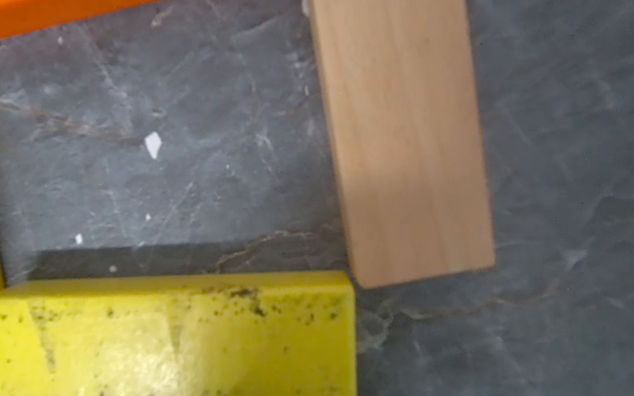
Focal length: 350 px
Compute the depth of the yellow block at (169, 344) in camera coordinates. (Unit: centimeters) The depth is 7.3 cm.
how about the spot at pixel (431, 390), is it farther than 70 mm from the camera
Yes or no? Yes
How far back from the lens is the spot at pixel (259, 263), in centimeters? Close to 9.1 cm.
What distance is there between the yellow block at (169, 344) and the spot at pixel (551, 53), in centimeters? ~11.0 cm
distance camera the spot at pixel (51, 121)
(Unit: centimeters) The camera is 8.6 cm from the spot at pixel (51, 121).
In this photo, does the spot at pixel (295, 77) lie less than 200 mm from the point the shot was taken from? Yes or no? Yes
